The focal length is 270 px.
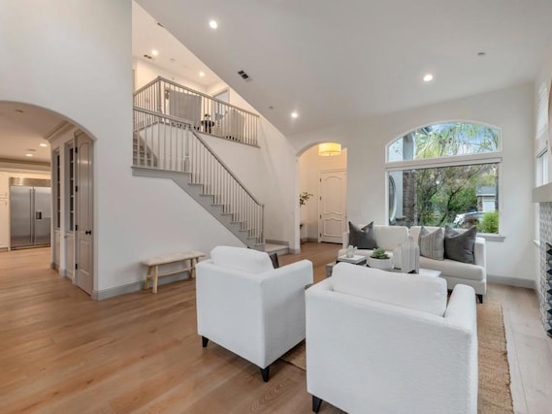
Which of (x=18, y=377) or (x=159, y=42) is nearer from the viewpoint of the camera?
(x=18, y=377)

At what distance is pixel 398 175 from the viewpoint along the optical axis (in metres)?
5.59

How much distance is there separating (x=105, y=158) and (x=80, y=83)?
3.26 feet

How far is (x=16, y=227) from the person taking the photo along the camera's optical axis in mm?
7224

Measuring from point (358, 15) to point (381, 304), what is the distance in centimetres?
367

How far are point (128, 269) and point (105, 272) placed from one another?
32 centimetres

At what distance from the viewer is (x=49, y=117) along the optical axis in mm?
4145

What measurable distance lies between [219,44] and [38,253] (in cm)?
701

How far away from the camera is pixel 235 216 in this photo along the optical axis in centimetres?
605

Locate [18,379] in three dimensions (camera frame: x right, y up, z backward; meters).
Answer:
(-1.97, -1.32, -1.97)

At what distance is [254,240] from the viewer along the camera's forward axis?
612cm

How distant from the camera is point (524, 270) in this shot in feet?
14.1

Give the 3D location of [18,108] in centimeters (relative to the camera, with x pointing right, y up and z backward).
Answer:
(-374, 144, -374)

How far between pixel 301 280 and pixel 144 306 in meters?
2.31

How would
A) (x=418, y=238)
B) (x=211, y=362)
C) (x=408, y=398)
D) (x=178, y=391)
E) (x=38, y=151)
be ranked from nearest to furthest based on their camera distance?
1. (x=408, y=398)
2. (x=178, y=391)
3. (x=211, y=362)
4. (x=418, y=238)
5. (x=38, y=151)

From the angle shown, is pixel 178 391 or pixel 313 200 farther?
pixel 313 200

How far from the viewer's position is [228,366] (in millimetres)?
2187

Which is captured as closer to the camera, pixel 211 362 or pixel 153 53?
pixel 211 362

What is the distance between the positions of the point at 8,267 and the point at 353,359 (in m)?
7.08

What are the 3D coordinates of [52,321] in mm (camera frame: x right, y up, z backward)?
(-2546, -1303, -2951)

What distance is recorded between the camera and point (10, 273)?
15.8 ft

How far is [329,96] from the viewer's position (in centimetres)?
528

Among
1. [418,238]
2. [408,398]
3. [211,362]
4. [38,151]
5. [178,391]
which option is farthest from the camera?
[38,151]
